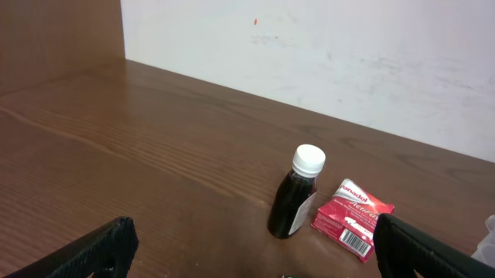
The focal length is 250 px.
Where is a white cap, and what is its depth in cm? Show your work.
Position in the image: (308, 161)
Edge pixels: (303, 176), (313, 146)
Apparent span = √((313 − 303)² + (176 − 146)²) = 32 px
Actual span ≈ 3.2 cm
Distance = focal length × actual span ÷ apparent span = 250 × 3.2 ÷ 32 = 25.0 cm
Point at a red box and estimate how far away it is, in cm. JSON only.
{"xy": [346, 218], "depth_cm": 28.6}
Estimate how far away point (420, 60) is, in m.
0.492
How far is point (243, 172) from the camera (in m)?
0.380
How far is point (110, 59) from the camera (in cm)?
64.9
